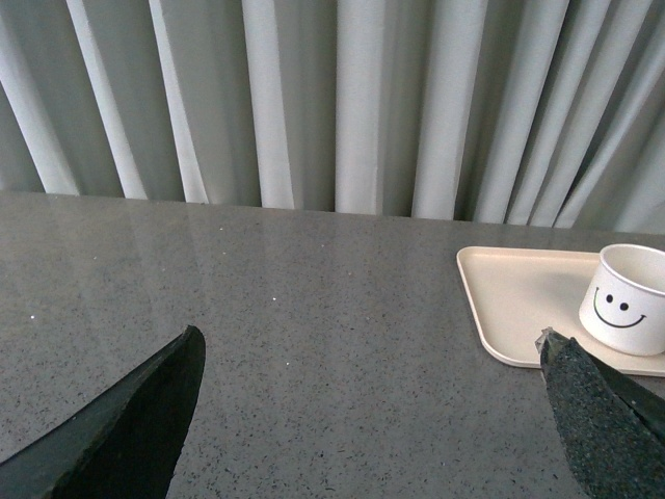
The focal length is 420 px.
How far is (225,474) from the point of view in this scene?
0.311 metres

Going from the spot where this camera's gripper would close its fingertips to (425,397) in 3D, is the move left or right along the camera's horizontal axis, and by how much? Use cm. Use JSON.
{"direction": "right", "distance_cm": 7.7}

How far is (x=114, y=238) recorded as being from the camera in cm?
62.2

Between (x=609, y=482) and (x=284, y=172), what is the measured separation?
63.8 cm

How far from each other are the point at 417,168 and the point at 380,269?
21.5cm

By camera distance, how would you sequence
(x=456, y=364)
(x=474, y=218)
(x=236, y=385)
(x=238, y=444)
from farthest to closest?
(x=474, y=218) > (x=456, y=364) > (x=236, y=385) > (x=238, y=444)

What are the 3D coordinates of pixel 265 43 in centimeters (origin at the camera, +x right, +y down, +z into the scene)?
(-8.9, -28.7, 55.7)

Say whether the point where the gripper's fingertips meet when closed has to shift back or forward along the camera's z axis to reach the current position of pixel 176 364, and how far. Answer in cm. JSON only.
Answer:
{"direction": "back", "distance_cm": 1.8}

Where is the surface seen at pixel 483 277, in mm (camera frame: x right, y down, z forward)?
(202, 29, 550)

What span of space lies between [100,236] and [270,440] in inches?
17.85

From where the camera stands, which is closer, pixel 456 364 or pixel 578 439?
pixel 578 439

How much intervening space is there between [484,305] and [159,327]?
1.231 feet

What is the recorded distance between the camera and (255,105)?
2.032 feet

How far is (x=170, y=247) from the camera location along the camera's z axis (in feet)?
1.967

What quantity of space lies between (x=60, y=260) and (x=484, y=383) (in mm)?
559

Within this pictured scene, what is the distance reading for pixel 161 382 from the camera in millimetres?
79

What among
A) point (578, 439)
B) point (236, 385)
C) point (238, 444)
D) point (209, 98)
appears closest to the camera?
point (578, 439)

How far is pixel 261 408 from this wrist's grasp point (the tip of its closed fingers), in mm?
294

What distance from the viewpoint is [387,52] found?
22.03 inches

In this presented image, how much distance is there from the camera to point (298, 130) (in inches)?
25.49

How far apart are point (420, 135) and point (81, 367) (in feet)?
1.779

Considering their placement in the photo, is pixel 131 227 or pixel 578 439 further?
pixel 131 227

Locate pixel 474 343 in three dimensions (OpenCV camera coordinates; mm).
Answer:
(151, 93, 438)

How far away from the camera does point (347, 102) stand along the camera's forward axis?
1.991 ft

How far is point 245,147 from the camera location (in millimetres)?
699

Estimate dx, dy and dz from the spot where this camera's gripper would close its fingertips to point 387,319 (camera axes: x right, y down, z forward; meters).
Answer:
(0.054, 0.051, 0.368)

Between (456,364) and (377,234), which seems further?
(377,234)
